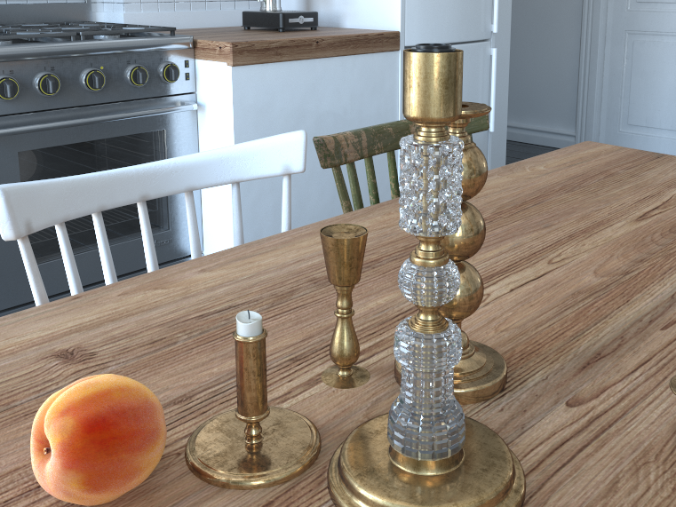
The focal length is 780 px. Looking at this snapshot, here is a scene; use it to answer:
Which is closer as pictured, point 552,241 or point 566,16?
point 552,241

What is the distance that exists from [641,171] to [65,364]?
1.09m

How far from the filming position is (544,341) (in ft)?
2.56

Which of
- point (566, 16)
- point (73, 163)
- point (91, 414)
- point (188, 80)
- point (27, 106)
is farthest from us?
point (566, 16)

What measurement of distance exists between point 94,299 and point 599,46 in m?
4.35

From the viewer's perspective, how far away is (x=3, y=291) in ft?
7.27

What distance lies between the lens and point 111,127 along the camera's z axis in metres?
2.31

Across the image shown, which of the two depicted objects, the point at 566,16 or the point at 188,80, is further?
the point at 566,16

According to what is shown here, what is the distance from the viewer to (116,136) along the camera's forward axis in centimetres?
233

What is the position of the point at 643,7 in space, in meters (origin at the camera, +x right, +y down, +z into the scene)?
(1.81, -1.44, 4.41)

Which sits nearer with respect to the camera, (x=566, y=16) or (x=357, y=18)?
(x=357, y=18)

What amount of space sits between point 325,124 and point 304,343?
1.96 m

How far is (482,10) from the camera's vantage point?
3.13m

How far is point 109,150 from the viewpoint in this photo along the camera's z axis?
233 centimetres

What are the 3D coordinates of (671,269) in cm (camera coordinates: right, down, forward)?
(41, 2, 96)

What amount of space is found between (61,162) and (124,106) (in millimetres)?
247

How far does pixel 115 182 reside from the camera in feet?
3.42

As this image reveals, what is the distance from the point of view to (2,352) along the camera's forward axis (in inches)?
30.2

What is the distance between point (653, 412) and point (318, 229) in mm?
556

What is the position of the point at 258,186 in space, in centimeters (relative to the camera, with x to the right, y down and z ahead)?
(-26, -22, 253)

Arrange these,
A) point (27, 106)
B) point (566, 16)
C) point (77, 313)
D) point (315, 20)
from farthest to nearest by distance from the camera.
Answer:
point (566, 16) > point (315, 20) > point (27, 106) > point (77, 313)

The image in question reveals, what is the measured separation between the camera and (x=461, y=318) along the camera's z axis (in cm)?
68

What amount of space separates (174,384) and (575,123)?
4571mm
